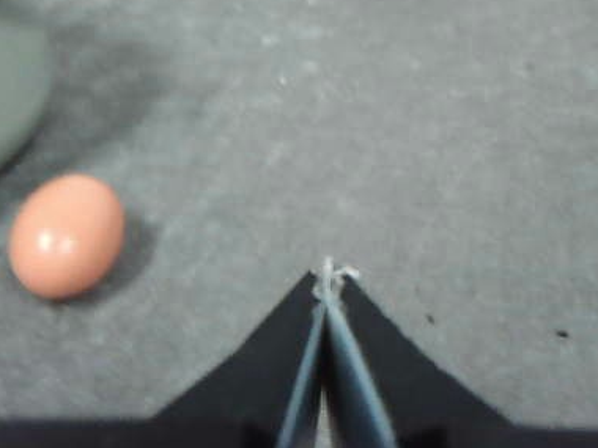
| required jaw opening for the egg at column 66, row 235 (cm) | 5 |
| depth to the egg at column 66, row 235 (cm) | 28 |
